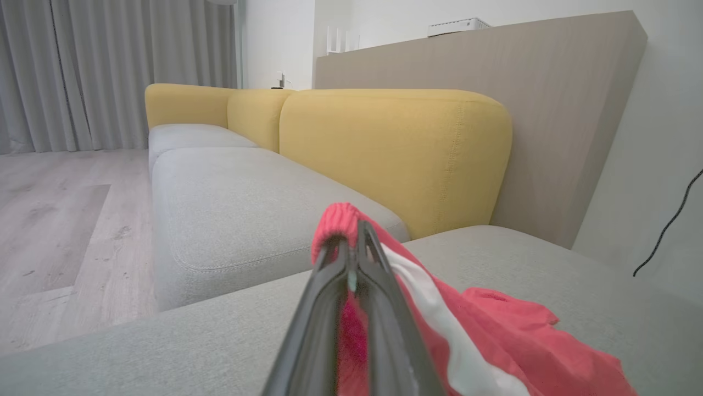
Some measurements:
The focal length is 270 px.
### i need the depth for the surface at 363,73
4 ft

### Estimate the camera's range to the surface at 210,145.
4 ft

### Where along the depth axis is the surface at 327,146, counting from the camera?
4 ft

### What's the depth of the surface at 79,161 in this frame?
7 ft

### The surface at 71,159 — depth?
7 ft

### distance camera the surface at 201,109
8 ft

### how far between the surface at 201,109 and the surface at 363,73
5 ft

